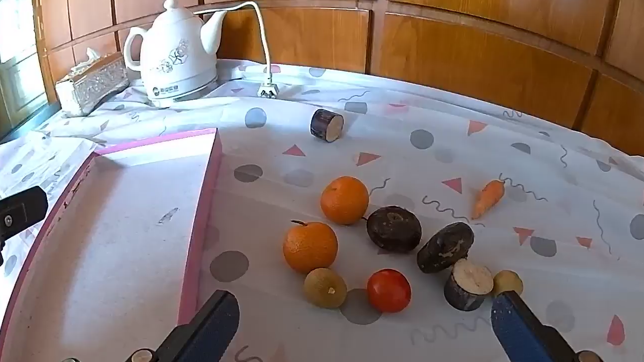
the red tomato grip opening: 29 millimeters
range to the red tomato: 196 millimeters
nearer the camera, the pink-rimmed tray or the carrot: the pink-rimmed tray
Euclidean the carrot at pixel (492, 193)–the red tomato at pixel (389, 288): 170 millimeters
